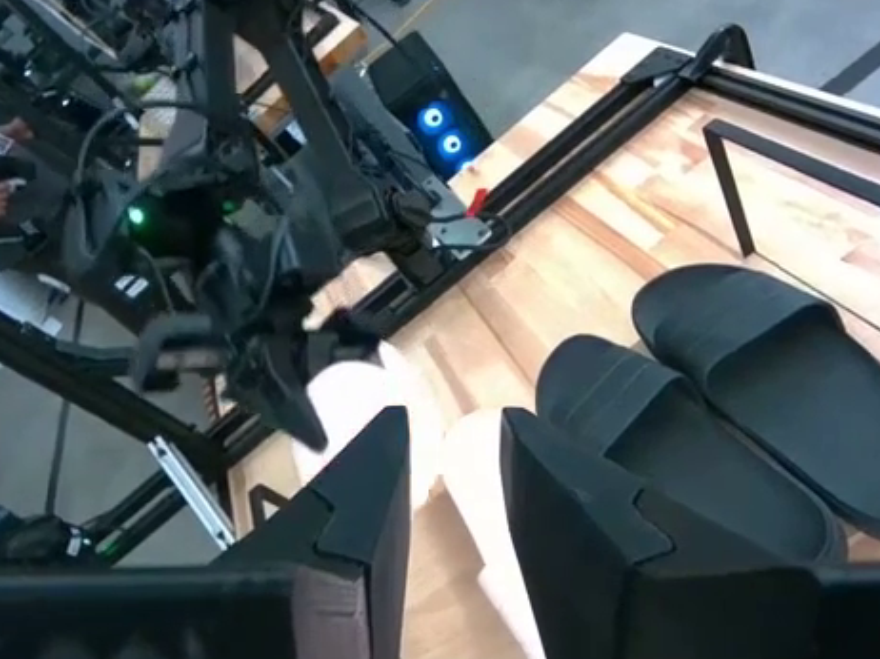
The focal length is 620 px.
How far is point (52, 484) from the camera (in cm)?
284.5
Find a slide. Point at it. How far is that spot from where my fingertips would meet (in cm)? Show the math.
Where the fingertips would meet: pixel (469, 428), depth ≈ 10.9 cm
Slide: pixel (732, 326), depth ≈ 39.2 cm
Forward = object depth - fingertip depth = 39.2 - 10.9 = 28.3 cm
Right of the fingertips ≈ 19.5 cm
Down from the fingertips ≈ -1.6 cm
Total distance = √(forward² + right² + down²) = √(28.3² + 19.5² + (-1.6)²) = 34.4 cm
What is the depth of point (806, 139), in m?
0.571
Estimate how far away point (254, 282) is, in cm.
38.4
